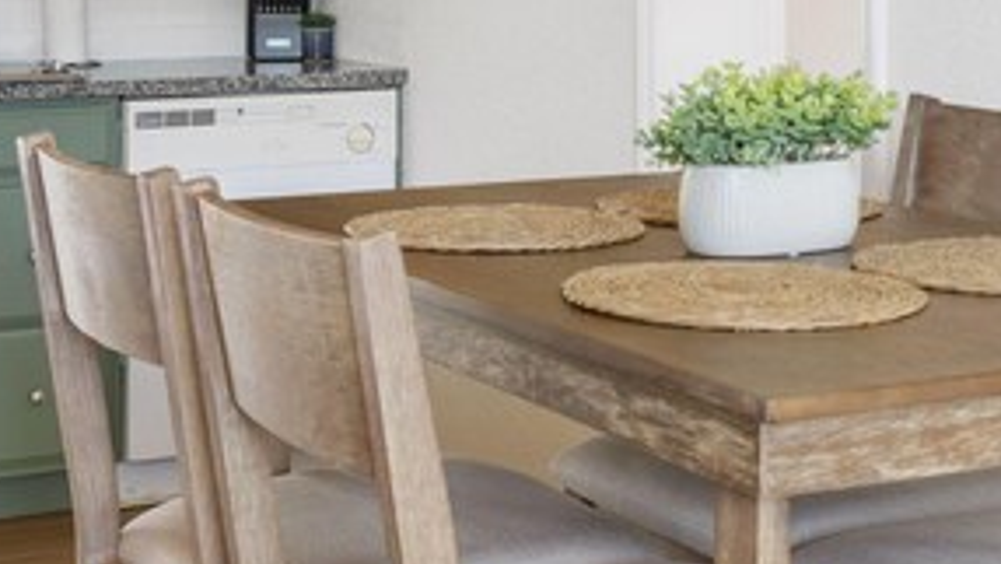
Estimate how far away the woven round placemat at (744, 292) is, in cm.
207.2
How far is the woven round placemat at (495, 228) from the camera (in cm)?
254.3
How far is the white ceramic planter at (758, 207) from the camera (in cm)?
235.9
